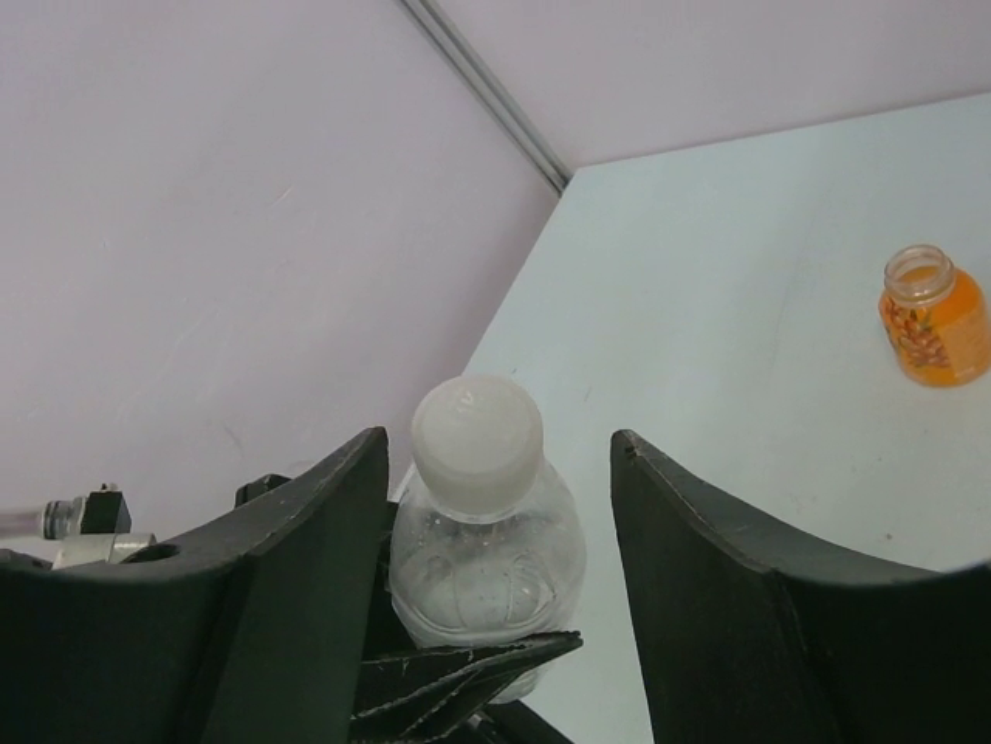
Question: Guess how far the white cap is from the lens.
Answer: Approx. 15.0 cm

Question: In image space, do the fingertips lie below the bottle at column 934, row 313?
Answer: Yes

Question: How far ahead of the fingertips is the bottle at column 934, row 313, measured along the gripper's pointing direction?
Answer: Approx. 21.1 cm

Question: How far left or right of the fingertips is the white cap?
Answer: 0.5 cm left

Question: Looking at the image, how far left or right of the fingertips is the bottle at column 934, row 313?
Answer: 29.7 cm right

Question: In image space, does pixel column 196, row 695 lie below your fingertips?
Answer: Yes

